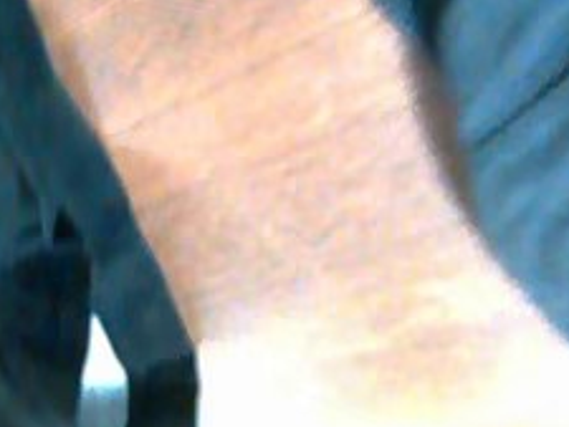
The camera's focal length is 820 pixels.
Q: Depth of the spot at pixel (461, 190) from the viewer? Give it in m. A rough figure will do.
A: ~0.23 m
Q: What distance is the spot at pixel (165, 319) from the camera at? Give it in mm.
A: ~265 mm
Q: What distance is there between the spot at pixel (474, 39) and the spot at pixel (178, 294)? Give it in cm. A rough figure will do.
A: ~12 cm
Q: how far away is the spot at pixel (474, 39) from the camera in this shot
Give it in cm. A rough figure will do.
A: ~19 cm
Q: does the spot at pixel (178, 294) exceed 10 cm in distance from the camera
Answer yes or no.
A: Yes
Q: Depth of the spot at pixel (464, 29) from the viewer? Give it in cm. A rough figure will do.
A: ~19 cm
